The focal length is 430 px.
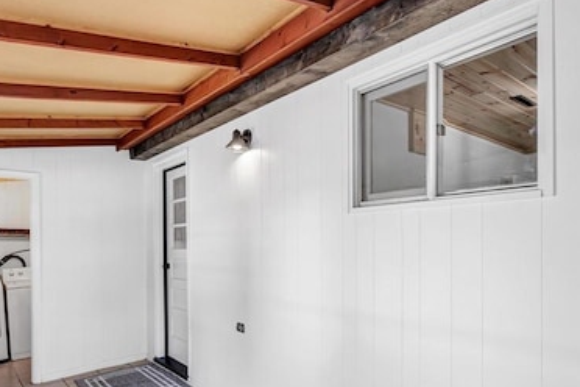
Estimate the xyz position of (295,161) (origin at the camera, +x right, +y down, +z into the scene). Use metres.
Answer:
(0.06, -0.20, 2.95)

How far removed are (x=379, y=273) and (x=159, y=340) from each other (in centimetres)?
359

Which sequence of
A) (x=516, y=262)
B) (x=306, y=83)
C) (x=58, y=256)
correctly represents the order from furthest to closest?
(x=58, y=256) > (x=306, y=83) > (x=516, y=262)

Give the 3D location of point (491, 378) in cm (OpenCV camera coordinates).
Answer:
(87, 80, 169)

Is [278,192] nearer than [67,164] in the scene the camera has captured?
Yes

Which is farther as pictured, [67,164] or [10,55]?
[67,164]

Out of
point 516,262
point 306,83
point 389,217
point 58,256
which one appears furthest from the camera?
point 58,256

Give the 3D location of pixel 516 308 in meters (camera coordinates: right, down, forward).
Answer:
(0.93, 0.47, 1.62)

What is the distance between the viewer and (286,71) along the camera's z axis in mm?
2717

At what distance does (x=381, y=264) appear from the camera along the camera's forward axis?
7.44ft

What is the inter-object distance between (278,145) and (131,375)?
3110 millimetres

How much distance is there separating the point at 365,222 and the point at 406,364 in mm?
794

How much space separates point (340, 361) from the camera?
2.48m

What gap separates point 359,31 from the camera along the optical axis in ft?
7.19

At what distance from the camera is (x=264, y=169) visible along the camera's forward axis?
328 centimetres

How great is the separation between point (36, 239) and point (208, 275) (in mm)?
2001

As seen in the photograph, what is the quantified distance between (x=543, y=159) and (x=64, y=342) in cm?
490

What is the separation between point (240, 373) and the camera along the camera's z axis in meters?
3.43

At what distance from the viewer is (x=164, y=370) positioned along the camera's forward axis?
15.5ft

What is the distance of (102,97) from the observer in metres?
3.24

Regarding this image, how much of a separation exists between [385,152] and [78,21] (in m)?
1.62

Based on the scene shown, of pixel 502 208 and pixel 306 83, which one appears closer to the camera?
pixel 502 208

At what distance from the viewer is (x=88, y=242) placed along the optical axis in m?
5.01
